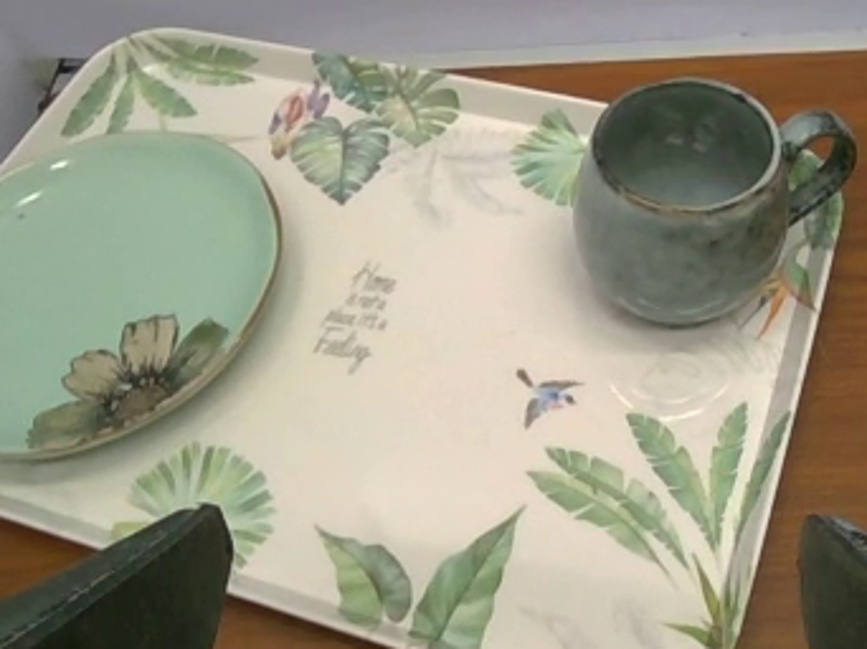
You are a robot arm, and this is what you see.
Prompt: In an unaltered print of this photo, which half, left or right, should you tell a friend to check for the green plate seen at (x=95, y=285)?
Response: left

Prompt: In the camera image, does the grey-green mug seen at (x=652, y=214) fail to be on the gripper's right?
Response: no

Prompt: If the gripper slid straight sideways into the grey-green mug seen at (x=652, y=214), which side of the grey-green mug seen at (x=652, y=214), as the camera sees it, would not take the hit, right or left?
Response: right

